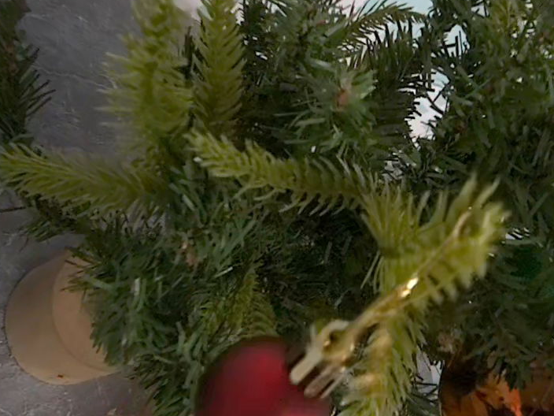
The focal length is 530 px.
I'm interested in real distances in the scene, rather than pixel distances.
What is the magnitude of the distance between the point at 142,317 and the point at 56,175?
0.057 metres

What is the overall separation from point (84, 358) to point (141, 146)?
0.207 m

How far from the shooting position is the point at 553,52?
0.167 meters

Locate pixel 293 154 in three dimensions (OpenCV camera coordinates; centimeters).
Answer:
(0.8, -1.7, 17.8)

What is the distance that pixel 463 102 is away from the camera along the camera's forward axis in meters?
0.190

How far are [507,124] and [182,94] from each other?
11.8cm

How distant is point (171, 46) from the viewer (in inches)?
5.08

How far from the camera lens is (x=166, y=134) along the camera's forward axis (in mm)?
158

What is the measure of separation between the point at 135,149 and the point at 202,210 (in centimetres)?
2.6

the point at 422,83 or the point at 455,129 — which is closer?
the point at 455,129

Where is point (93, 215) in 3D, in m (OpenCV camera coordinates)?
(-0.067, 0.003, 0.217)

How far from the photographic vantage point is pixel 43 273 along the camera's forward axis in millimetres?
336

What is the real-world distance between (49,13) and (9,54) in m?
0.247

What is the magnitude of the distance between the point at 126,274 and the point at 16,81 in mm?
99

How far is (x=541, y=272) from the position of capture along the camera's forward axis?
17.9 cm

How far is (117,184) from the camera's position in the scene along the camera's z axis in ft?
0.641

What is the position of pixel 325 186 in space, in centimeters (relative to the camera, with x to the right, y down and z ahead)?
(1.7, -0.6, 16.3)

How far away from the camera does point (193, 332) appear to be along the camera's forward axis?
17.9 cm

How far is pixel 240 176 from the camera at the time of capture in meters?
0.149
